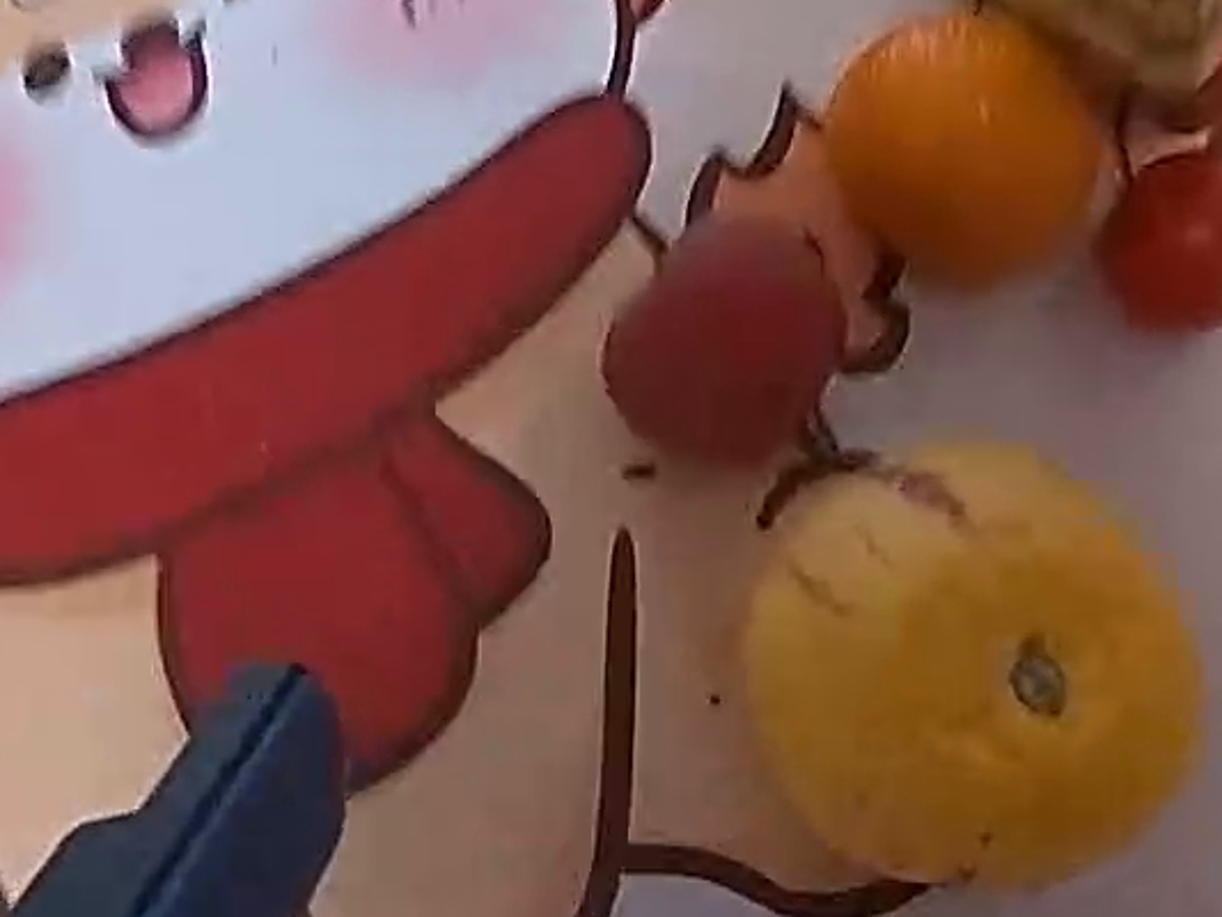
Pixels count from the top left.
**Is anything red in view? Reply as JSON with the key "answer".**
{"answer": "yes"}

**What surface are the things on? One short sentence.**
They are on a flat surface printed with a cartoon character.

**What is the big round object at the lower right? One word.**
Fruit

